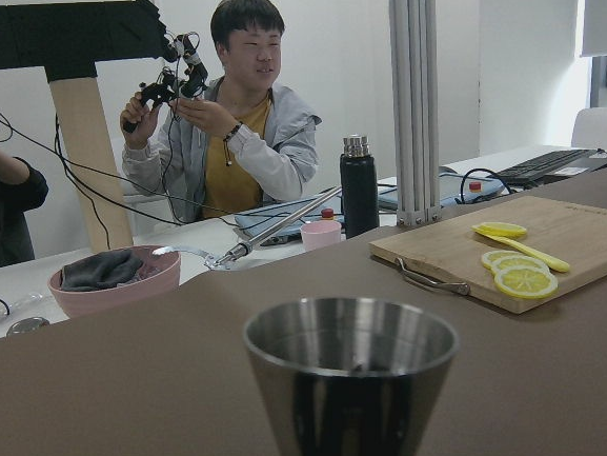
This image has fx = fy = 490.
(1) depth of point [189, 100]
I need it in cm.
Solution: 122.8 cm
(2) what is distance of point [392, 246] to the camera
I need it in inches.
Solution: 25.3 in
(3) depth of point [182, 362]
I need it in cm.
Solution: 45.5 cm
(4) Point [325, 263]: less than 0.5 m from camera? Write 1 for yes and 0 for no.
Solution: 0
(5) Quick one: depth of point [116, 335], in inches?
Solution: 20.5 in
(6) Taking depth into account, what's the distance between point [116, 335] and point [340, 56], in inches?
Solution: 103.8 in
